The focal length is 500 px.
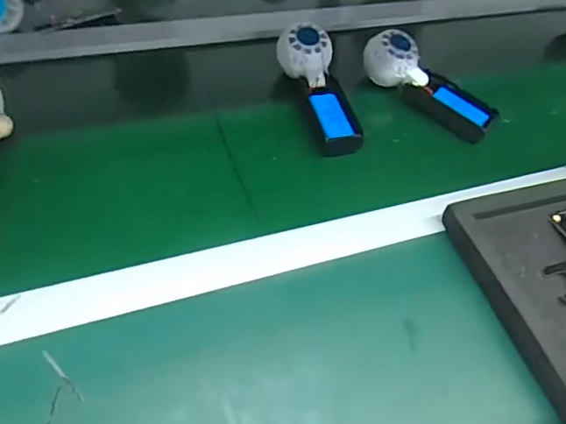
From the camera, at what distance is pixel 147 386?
0.36 m

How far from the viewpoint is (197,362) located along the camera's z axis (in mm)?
380

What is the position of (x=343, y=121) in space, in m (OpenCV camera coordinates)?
(0.065, -0.098, 0.540)

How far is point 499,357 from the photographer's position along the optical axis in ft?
1.33

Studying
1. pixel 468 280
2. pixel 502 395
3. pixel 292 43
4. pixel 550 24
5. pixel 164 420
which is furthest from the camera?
pixel 550 24

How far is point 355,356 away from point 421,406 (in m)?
0.06

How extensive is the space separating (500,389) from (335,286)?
0.15 metres

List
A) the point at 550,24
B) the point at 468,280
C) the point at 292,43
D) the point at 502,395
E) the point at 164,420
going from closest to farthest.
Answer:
the point at 164,420
the point at 502,395
the point at 468,280
the point at 292,43
the point at 550,24

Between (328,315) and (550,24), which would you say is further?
(550,24)

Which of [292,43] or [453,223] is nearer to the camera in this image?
[453,223]

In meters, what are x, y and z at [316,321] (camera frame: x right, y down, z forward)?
(0.027, 0.089, 0.408)

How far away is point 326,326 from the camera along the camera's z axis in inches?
16.00

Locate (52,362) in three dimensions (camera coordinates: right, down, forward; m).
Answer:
(-0.164, 0.107, 0.355)

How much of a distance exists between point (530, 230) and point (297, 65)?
30.1 cm

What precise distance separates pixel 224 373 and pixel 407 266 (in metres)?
0.18

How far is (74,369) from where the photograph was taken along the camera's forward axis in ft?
1.17

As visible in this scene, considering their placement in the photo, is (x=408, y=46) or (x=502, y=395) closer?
(x=502, y=395)

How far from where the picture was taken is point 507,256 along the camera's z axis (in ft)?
1.51

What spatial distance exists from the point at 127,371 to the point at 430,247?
11.08 inches

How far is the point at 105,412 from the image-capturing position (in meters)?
0.35

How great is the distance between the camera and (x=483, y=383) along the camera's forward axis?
0.39 m

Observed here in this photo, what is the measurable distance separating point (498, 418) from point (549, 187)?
24.5 cm

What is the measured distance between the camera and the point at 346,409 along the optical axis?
1.211 ft
